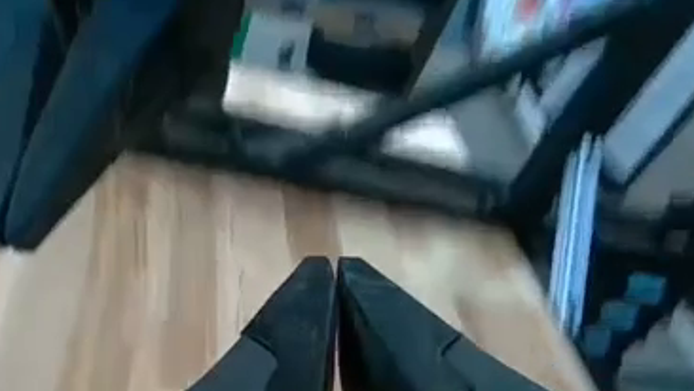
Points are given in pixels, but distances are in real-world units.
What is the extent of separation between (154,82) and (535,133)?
46.6 centimetres

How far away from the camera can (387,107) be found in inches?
19.46

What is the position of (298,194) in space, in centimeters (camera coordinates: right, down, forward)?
(-4.1, -0.1, 50.6)

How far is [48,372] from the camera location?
30.5 cm

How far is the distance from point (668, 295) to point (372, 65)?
0.619 m

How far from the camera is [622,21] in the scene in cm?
47.2

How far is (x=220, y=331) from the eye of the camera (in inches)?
14.57

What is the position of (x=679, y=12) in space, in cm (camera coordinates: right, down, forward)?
(23.9, -13.3, 46.6)

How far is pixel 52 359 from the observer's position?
1.019ft

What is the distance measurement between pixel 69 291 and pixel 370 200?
0.270 meters

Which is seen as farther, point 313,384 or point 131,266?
point 131,266

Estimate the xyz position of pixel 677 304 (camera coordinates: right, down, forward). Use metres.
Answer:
(0.354, 0.117, 0.701)

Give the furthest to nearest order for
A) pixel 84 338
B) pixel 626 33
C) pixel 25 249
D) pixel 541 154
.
pixel 541 154, pixel 626 33, pixel 84 338, pixel 25 249

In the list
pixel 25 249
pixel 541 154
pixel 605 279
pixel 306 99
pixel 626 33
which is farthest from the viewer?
pixel 605 279

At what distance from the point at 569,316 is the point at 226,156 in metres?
0.307

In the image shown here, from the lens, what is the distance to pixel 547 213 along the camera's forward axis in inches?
22.91

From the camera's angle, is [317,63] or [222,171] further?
[222,171]

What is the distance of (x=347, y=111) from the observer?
2.009 feet

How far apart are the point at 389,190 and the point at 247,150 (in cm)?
13.0

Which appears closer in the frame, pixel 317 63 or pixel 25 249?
pixel 25 249

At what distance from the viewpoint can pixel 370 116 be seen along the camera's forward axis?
1.632 feet

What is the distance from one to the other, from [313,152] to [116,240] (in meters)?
0.180

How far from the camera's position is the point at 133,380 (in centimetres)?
32.2
